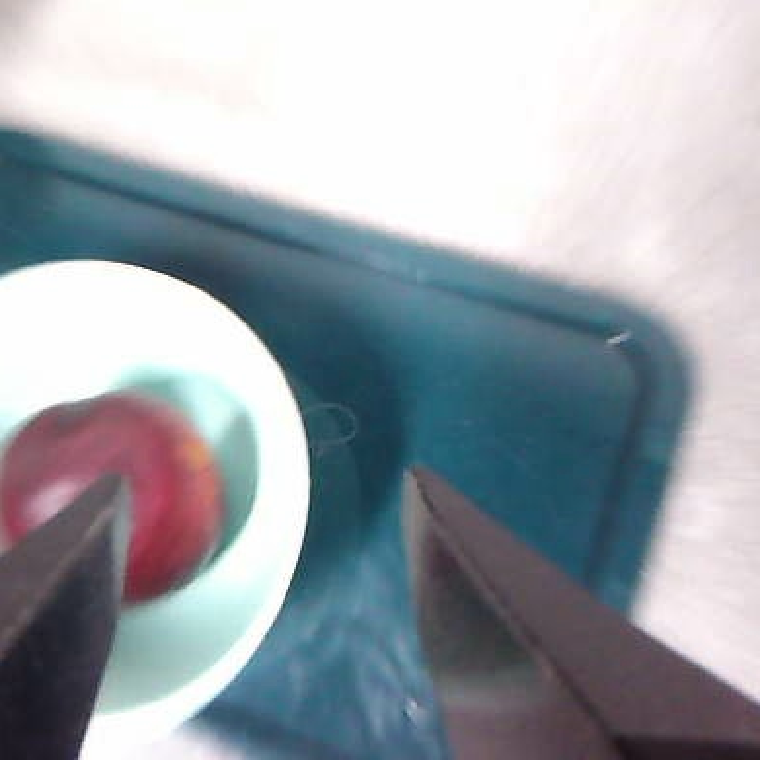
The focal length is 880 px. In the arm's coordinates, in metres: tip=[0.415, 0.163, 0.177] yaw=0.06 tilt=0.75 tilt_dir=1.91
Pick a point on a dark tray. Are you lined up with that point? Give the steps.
Dark tray: at (529, 388)
Where the gripper would land if it went straight down: (383, 558)
Offset right in the picture: about 0.046 m
Offset up in the picture: about 0.048 m
Picture right, in the arm's axes = (cos(yaw), sin(yaw)) = (cos(0.06), sin(0.06)) = (0.998, 0.060)
Picture up, in the arm's axes = (-sin(yaw), cos(yaw)) = (-0.060, 0.998)
Move = offset right * picture right + offset up * picture up = 0.046 * (0.998, 0.060) + 0.048 * (-0.060, 0.998) = (0.043, 0.051) m
Target = tip + move = (0.415, 0.163) + (0.043, 0.051) = (0.458, 0.214) m
Distance to move = sqrt(0.043^2 + 0.051^2) = 0.067 m
Lined up (within 0.02 m)? 0.067 >= 0.02, so no
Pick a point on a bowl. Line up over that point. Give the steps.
Bowl: at (43, 336)
Where the gripper would land if it went straight down: (383, 558)
Offset right in the picture: about -0.093 m
Offset up in the picture: about 0.061 m
Picture right, in the arm's axes = (cos(yaw), sin(yaw)) = (cos(0.06), sin(0.06)) = (0.998, 0.060)
Picture up, in the arm's axes = (-sin(yaw), cos(yaw)) = (-0.060, 0.998)
Move = offset right * picture right + offset up * picture up = -0.093 * (0.998, 0.060) + 0.061 * (-0.060, 0.998) = (-0.096, 0.055) m
Target = tip + move = (0.415, 0.163) + (-0.096, 0.055) = (0.319, 0.218) m
Distance to move = sqrt((-0.096)^2 + 0.055^2) = 0.111 m
Lined up before the move (within 0.02 m)? 0.111 >= 0.02, so no
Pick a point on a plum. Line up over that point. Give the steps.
Plum: at (121, 433)
Where the gripper would land if it went straight down: (383, 558)
Offset right in the picture: about -0.059 m
Offset up in the picture: about 0.028 m
Picture right, in the arm's axes = (cos(yaw), sin(yaw)) = (cos(0.06), sin(0.06)) = (0.998, 0.060)
Picture up, in the arm's axes = (-sin(yaw), cos(yaw)) = (-0.060, 0.998)
Move = offset right * picture right + offset up * picture up = -0.059 * (0.998, 0.060) + 0.028 * (-0.060, 0.998) = (-0.061, 0.024) m
Target = tip + move = (0.415, 0.163) + (-0.061, 0.024) = (0.354, 0.187) m
Distance to move = sqrt((-0.061)^2 + 0.024^2) = 0.066 m
Lined up before the move (within 0.02 m)? 0.066 >= 0.02, so no
